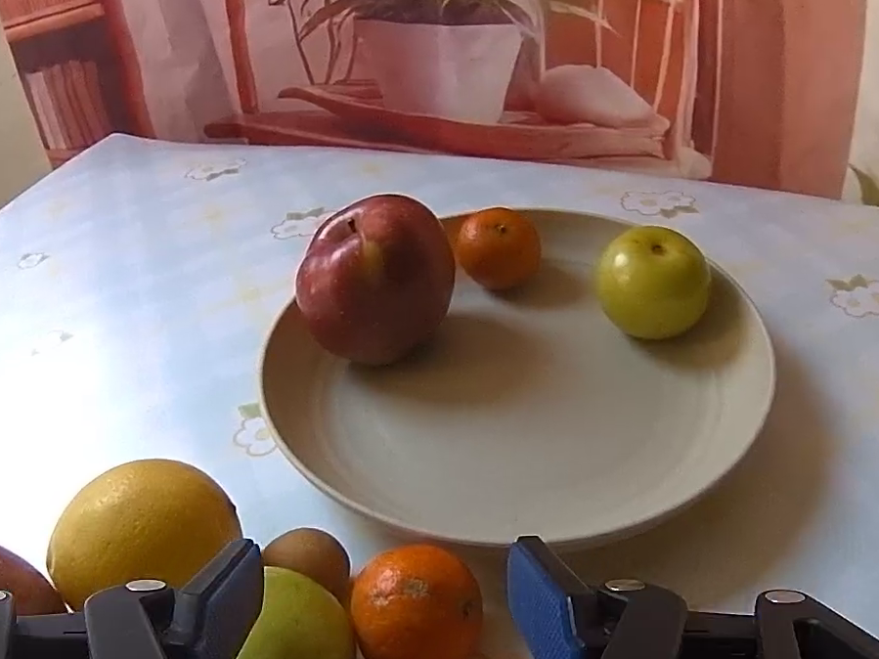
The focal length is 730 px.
<question>The red apple at [375, 289] — how wide is it in reality?
[1] 1.6 cm [2] 6.5 cm [3] 4.1 cm [4] 2.5 cm</question>
<answer>2</answer>
<question>How far does the green apple at [652, 282] sit from the beige plate at [514, 480]?
[1] 9.7 cm [2] 20.4 cm [3] 29.6 cm [4] 14.1 cm</question>
<answer>1</answer>
<question>which is nearer, the green apple at [652, 282] or the large yellow citrus at [137, 528]
[1] the green apple [2] the large yellow citrus</question>
<answer>2</answer>
<question>What is the depth value of the red apple at [375, 289]?
[1] 27.3 cm [2] 14.0 cm [3] 3.7 cm [4] 7.2 cm</question>
<answer>1</answer>
